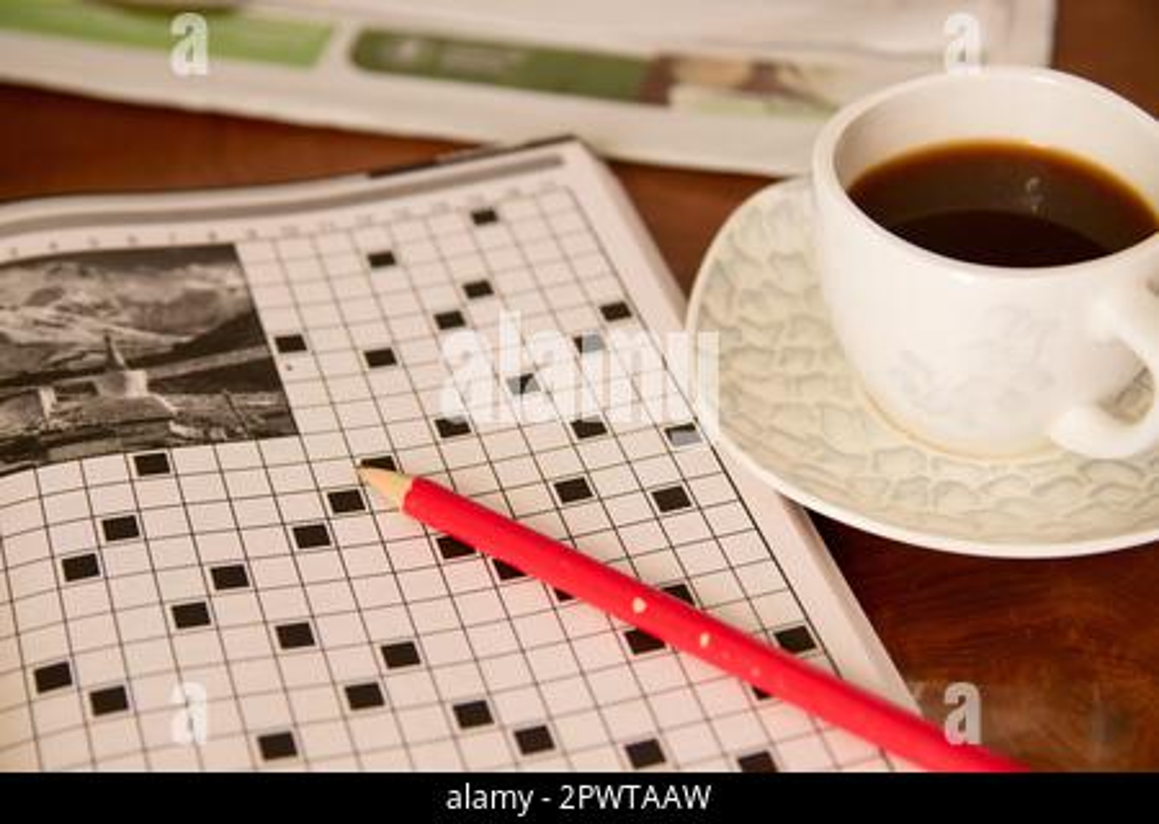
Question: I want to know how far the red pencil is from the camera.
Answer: I'd say 0.474 m.

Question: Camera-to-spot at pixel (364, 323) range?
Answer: 0.551 m, roughly.

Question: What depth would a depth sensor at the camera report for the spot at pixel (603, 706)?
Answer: Close to 0.471 m.

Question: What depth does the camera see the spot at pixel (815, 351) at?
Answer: I'd estimate 0.536 m.

